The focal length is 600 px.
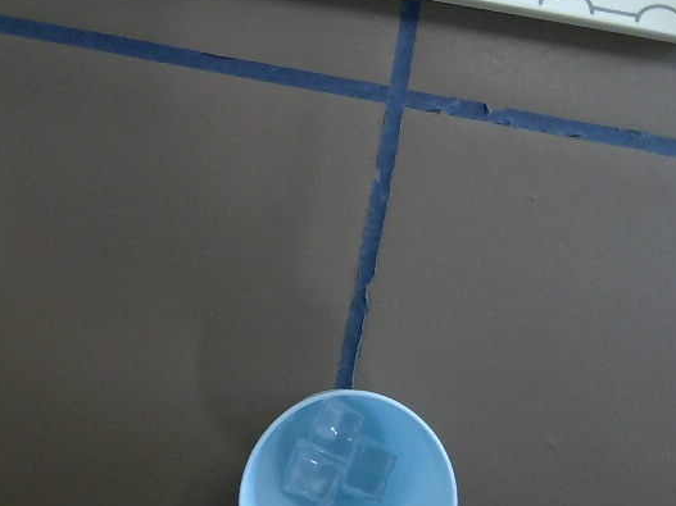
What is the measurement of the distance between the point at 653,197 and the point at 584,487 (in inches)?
6.05

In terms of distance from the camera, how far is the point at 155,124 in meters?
0.31

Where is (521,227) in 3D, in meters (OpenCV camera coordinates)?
(0.096, -0.013, 0.313)

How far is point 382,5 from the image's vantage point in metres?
0.32

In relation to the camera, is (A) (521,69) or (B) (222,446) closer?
(B) (222,446)

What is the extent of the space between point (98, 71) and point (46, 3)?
0.155 ft

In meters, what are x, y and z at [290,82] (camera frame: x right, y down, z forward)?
(-0.025, -0.090, 0.313)

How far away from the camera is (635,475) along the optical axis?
0.30m

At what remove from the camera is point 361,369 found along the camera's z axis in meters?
0.30

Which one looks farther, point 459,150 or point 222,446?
point 459,150

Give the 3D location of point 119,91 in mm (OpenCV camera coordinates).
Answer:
(-114, -85, 308)

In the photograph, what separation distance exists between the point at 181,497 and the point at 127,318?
0.298ft

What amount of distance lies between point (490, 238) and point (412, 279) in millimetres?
46

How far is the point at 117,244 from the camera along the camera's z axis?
11.81 inches

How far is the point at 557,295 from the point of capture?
0.31 m

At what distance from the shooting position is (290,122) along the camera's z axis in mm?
312

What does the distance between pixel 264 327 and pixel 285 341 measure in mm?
13

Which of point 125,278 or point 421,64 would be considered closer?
point 125,278

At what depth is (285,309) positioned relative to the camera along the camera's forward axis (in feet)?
0.99

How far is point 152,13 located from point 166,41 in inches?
0.69

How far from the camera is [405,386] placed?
0.30 m
